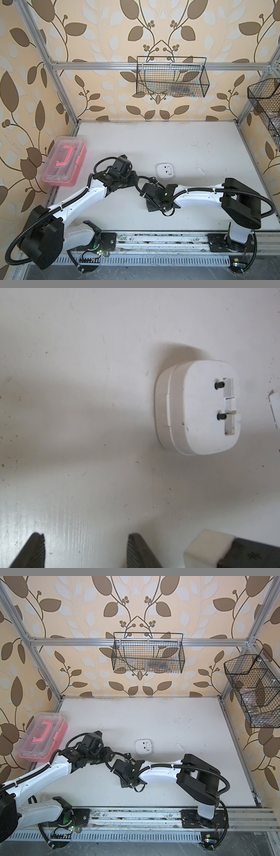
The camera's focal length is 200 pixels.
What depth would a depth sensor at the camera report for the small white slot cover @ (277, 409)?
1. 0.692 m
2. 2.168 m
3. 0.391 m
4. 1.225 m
3.
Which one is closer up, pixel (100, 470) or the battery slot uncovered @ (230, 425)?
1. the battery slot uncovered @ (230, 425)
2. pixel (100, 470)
2.
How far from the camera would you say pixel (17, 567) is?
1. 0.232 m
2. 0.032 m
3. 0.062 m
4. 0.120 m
3.
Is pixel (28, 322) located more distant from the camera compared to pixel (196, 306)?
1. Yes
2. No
2.
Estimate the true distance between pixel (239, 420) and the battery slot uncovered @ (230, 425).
0.012 m
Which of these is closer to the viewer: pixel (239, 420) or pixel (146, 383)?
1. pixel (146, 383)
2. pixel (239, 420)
1.
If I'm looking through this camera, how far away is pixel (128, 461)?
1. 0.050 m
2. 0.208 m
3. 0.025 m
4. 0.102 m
2.
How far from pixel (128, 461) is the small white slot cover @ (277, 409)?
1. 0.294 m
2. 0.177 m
1.
